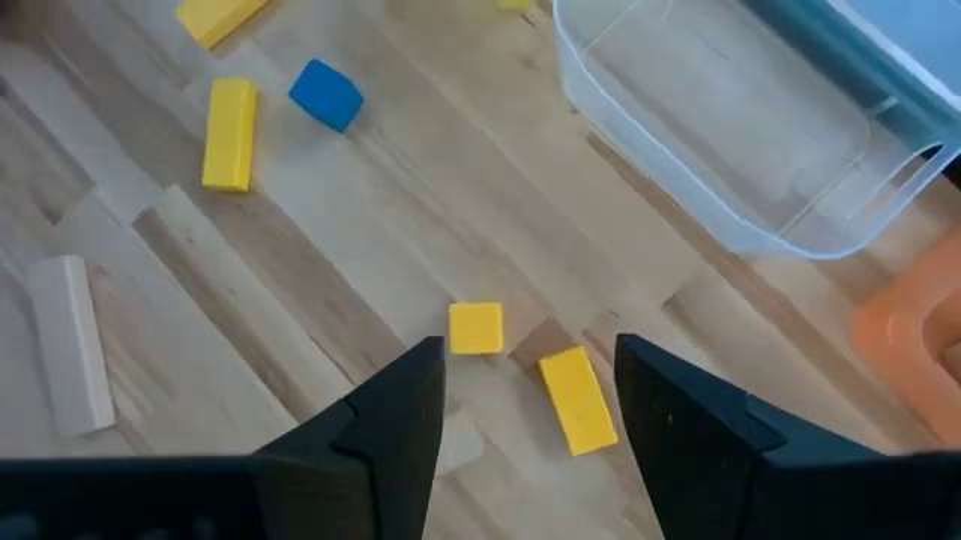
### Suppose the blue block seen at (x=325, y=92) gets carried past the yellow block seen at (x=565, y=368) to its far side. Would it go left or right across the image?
Right

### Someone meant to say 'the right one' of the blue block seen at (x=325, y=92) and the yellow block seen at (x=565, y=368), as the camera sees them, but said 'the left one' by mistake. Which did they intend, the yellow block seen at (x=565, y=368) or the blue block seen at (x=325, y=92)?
The yellow block

